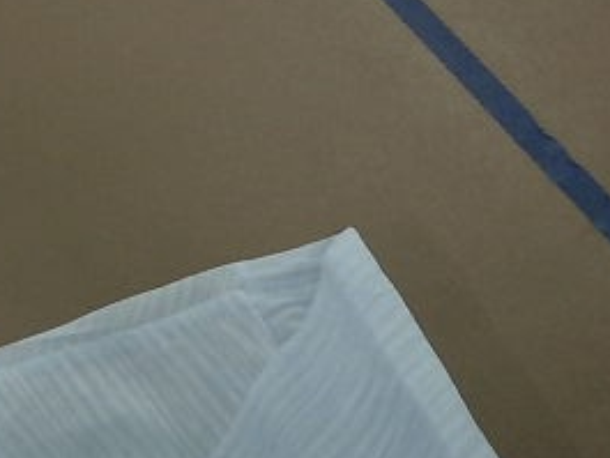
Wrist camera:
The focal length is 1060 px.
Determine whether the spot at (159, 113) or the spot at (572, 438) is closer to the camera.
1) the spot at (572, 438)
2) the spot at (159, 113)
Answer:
1
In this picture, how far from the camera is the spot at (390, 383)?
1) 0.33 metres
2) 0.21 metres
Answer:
1
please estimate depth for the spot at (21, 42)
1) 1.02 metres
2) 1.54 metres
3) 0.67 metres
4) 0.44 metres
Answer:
4
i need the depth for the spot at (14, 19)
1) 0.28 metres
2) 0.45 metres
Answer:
2
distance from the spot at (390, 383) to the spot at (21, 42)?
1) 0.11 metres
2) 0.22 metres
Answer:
2
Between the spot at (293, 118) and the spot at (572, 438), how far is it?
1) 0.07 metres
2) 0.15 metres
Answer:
2
